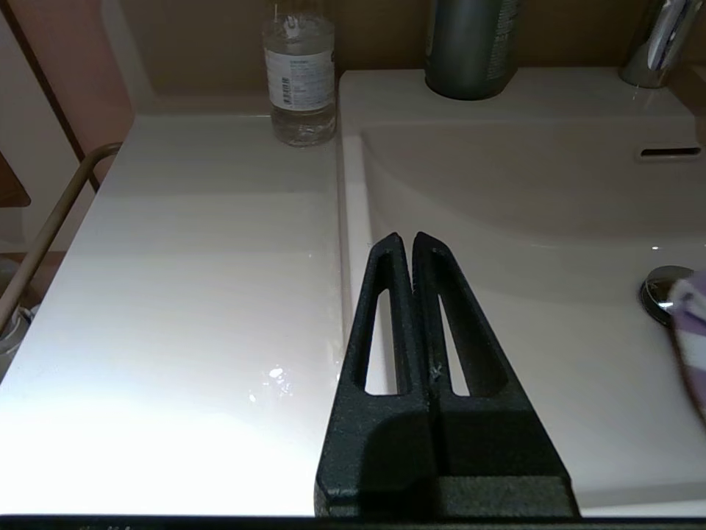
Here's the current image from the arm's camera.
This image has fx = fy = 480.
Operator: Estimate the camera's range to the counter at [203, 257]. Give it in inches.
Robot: about 15.2 inches
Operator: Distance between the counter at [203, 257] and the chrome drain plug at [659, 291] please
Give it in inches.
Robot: about 15.7 inches
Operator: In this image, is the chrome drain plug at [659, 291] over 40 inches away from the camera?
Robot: no
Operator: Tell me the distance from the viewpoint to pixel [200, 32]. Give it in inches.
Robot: about 18.6 inches
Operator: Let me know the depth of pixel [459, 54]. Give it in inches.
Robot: about 16.5 inches
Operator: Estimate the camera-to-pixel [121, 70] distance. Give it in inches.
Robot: about 19.6 inches
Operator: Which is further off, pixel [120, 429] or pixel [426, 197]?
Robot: pixel [426, 197]
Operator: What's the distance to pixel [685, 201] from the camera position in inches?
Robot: about 18.1 inches
